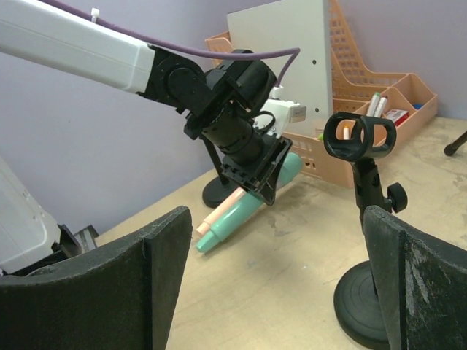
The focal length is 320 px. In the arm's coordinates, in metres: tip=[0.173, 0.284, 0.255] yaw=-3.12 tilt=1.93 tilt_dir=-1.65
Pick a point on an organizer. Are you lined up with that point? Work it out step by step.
Organizer: at (327, 170)
Spot straight below the gripper: below the image
Offset right in the image ≈ 0.034 m
Offset up in the image ≈ 0.386 m
Image right, in the arm's axes = (cos(yaw), sin(yaw)) = (cos(-3.12), sin(-3.12)) = (-1.000, -0.022)
Image up, in the arm's axes = (-sin(yaw), cos(yaw)) = (0.022, -1.000)
Move = offset right · image right + offset up · image up = 0.034 · (-1.000, -0.022) + 0.386 · (0.022, -1.000) = (-0.026, -0.387) m
Goal = tip + move = (0.173, 0.284) + (-0.026, -0.387) = (0.147, -0.103) m
Length of the move = √((-0.026)² + (-0.387)²) = 0.388 m
Lined up (within 0.02 m)? 0.388 ≥ 0.02, so no
